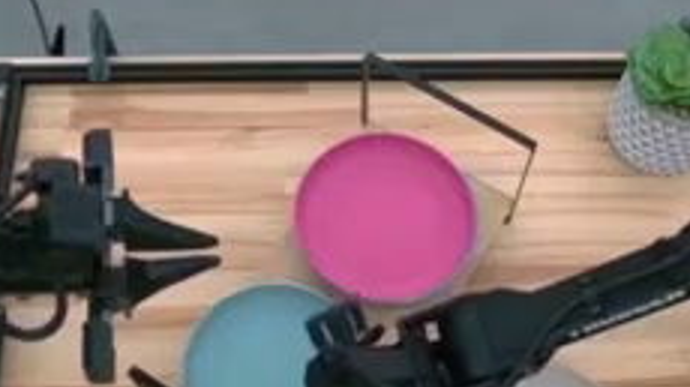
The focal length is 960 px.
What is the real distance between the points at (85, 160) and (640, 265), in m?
0.408
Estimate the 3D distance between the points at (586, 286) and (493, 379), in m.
0.098
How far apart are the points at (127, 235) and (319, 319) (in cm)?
21.9
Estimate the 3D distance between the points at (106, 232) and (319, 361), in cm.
19.3
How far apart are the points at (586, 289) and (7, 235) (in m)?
0.413
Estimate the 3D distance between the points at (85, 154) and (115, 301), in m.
0.112
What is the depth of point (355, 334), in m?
0.870
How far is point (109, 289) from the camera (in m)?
0.664
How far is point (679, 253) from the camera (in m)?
0.678
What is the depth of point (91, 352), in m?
0.635
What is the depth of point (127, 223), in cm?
68.5
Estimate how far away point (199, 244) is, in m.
0.716
